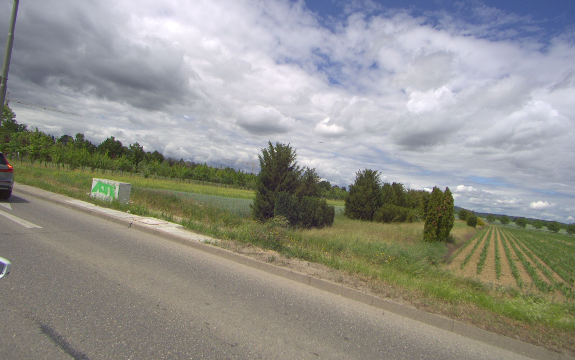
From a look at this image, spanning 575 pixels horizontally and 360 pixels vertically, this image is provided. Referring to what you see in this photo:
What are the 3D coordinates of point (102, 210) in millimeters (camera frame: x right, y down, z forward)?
(-5521, 639, 8752)

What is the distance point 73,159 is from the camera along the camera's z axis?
51689 millimetres

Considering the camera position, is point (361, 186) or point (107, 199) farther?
point (361, 186)

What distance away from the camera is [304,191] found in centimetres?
2228

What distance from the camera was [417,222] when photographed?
1630 inches

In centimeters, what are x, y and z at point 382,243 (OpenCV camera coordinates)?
(483, 275, 1521)

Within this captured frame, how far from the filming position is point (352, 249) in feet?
43.4

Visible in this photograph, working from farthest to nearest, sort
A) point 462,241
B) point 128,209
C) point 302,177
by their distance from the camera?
point 462,241, point 302,177, point 128,209

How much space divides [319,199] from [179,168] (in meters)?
59.2

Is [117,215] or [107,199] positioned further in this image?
[107,199]

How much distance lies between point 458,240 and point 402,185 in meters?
17.9

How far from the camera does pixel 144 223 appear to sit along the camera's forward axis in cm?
756

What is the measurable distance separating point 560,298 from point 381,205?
74.2ft

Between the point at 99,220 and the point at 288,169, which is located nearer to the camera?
the point at 99,220

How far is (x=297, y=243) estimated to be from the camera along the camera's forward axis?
13.9 metres

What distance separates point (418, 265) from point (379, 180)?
74.1 feet

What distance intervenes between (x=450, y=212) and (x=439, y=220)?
0.87 metres

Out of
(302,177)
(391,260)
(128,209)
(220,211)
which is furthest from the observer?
(302,177)

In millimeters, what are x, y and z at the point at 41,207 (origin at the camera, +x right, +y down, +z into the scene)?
(-7154, 547, 8532)

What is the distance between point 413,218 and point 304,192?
22458 mm

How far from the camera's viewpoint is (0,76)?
56.1 ft

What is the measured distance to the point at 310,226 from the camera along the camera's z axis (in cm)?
1902

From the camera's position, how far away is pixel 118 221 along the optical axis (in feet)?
24.9
